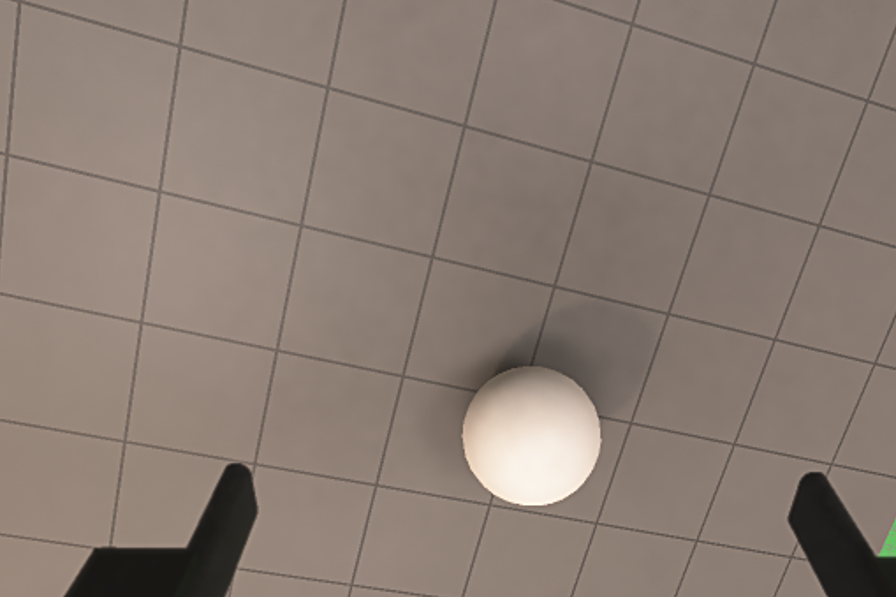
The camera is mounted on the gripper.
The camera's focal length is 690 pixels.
Which is nearer the fingertip pads, the spot at (120, 536) or the ball? Answer in a sentence.
Between the ball and the spot at (120, 536), the end-of-arm tool is nearest to the ball.
How far ahead of the fingertips is the spot at (328, 182), measured along the gripper's pointing direction? I need it in centimeters. Answer in a sentence.
The forward distance from the fingertips along the gripper's axis to the spot at (328, 182) is 17.2 cm.
What's the distance to the spot at (261, 16) from the camera position? I need it in centimeters. Answer in a sentence.
The depth of the spot at (261, 16) is 25.5 cm.
what's the side-to-side gap from the fingers to the spot at (261, 16)
I need it in centimeters. Answer in a sentence.
The horizontal offset in the image from the tool tip to the spot at (261, 16) is 8.9 cm to the left.
How much higher or lower than the tool line is the spot at (328, 182), as seen by the wrist camera? I need it in centimeters. Answer in a sentence.
According to the wrist camera, the spot at (328, 182) sits relative to the claw's center line at 0.5 cm up.
Which side of the fingers is the spot at (328, 182) on, and how far over? I need it in centimeters. Answer in a sentence.
The sideways correction needed to align the end effector with the spot at (328, 182) is 6.9 cm to the left.
